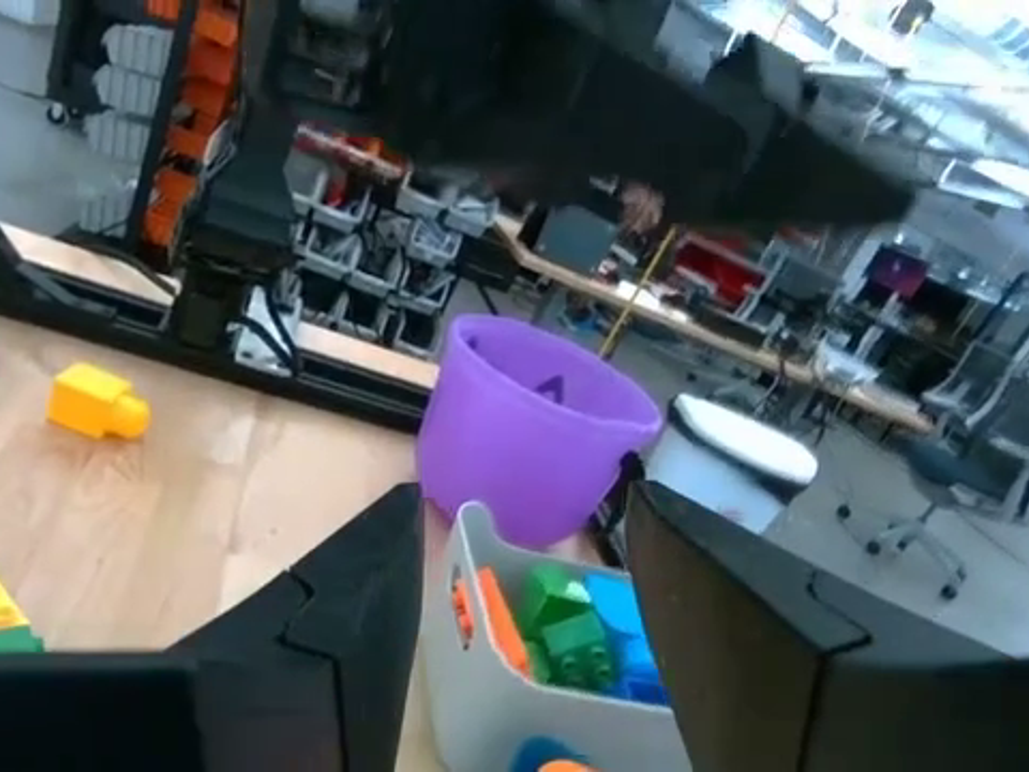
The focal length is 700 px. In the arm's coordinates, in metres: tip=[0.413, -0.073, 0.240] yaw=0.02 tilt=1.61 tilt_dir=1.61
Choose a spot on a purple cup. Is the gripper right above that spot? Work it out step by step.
Purple cup: pixel (539, 440)
Going straight down, the gripper lands: below the picture
Error right in the picture ≈ 0.093 m
Error up in the picture ≈ 0.341 m
Picture right, in the arm's axes = (cos(yaw), sin(yaw)) = (cos(0.02), sin(0.02)) = (1.000, 0.020)
Picture up, in the arm's axes = (-sin(yaw), cos(yaw)) = (-0.020, 1.000)
Move = error right · picture right + error up · picture up = 0.093 · (1.000, 0.020) + 0.341 · (-0.020, 1.000) = (0.086, 0.343) m
New position = tip + move = (0.413, -0.073) + (0.086, 0.343) = (0.499, 0.270) m
Distance to move = √(0.086² + 0.343²) = 0.354 m
Lined up (within 0.02 m)? 0.354 ≥ 0.02, so no
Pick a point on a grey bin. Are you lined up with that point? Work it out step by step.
Grey bin: pixel (485, 665)
Going straight down, the gripper lands: below the picture
Error right in the picture ≈ 0.068 m
Error up in the picture ≈ 0.162 m
Picture right, in the arm's axes = (cos(yaw), sin(yaw)) = (cos(0.02), sin(0.02)) = (1.000, 0.020)
Picture up, in the arm's axes = (-sin(yaw), cos(yaw)) = (-0.020, 1.000)
Move = error right · picture right + error up · picture up = 0.068 · (1.000, 0.020) + 0.162 · (-0.020, 1.000) = (0.065, 0.163) m
New position = tip + move = (0.413, -0.073) + (0.065, 0.163) = (0.478, 0.090) m
Distance to move = √(0.065² + 0.163²) = 0.175 m
Lined up (within 0.02 m)? 0.175 ≥ 0.02, so no
